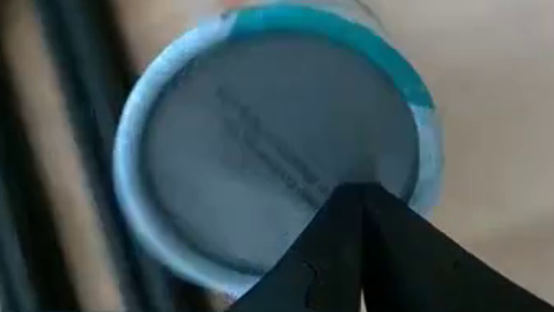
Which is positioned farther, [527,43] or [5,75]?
[5,75]

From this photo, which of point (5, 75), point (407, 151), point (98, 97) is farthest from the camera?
point (5, 75)

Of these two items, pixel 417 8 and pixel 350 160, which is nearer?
pixel 350 160

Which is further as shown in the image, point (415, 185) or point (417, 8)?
point (417, 8)

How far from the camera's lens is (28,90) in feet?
0.667

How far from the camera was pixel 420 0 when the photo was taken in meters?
0.144

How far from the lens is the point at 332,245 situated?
78 mm

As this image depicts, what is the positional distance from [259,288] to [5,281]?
165 millimetres

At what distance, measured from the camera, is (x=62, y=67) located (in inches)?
6.90

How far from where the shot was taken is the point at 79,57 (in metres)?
0.173

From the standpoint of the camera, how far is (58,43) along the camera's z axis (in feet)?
0.573

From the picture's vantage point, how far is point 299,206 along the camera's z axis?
0.391 ft

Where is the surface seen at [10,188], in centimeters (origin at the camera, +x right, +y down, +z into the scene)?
(-9.5, 1.1, 19.5)

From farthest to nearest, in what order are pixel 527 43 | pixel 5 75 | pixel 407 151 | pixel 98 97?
1. pixel 5 75
2. pixel 98 97
3. pixel 527 43
4. pixel 407 151

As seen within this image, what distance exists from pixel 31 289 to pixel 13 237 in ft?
0.064

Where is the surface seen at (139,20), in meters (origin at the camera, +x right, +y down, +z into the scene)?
(-0.047, -0.047, 0.182)

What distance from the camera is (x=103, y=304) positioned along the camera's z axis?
0.202 m

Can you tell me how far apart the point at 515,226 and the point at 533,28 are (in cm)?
5.4

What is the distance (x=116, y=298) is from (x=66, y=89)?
77 millimetres

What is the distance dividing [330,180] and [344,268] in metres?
0.047

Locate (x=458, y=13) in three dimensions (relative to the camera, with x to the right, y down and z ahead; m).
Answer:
(0.050, -0.039, 0.141)

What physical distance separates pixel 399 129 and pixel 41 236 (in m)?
0.146

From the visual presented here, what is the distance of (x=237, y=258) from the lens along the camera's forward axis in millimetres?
124
